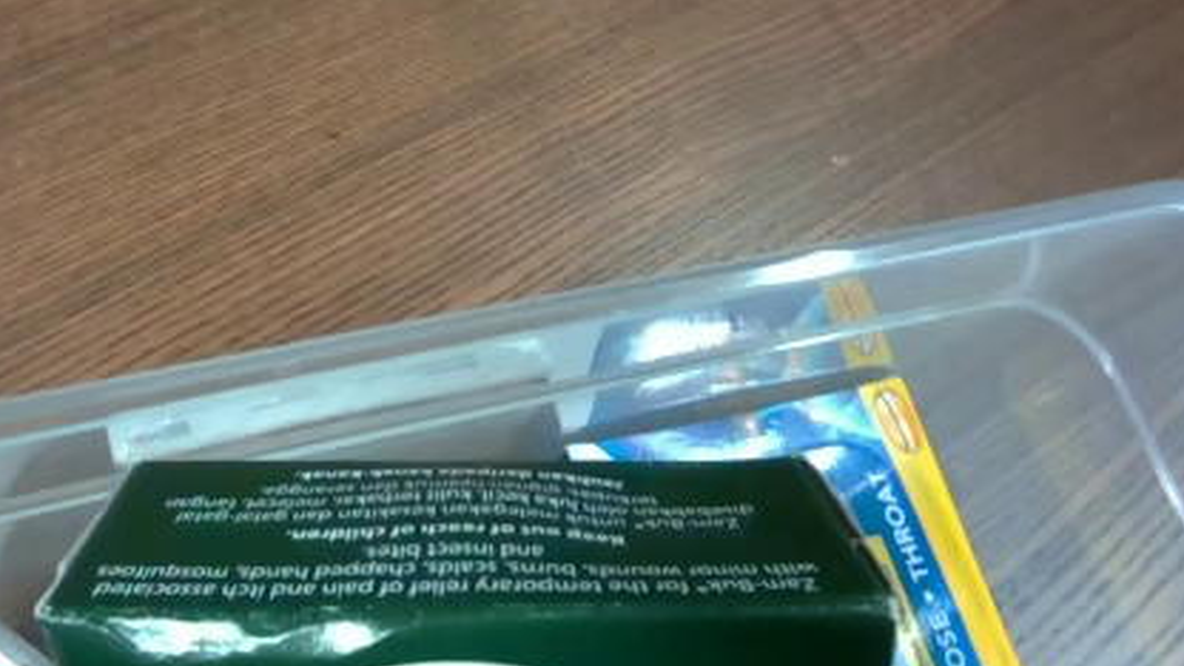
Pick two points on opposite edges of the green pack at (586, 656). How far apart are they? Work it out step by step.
Real size ~ 5.9 cm
Endpoints: (58, 659), (889, 655)
Size in the image = sqrt((889 - 58)**2 + (659 - 655)**2) = 831 px
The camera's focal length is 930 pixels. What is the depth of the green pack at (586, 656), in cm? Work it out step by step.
Distance = focal length * real size / size in the image = 930 * 5.9 / 831 = 6.6 cm
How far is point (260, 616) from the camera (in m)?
0.06
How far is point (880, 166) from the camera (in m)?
0.26
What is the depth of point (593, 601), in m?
0.06
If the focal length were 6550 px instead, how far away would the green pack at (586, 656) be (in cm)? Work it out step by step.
Distance = focal length * real size / size in the image = 6550 * 5.9 / 831 = 46.5 cm
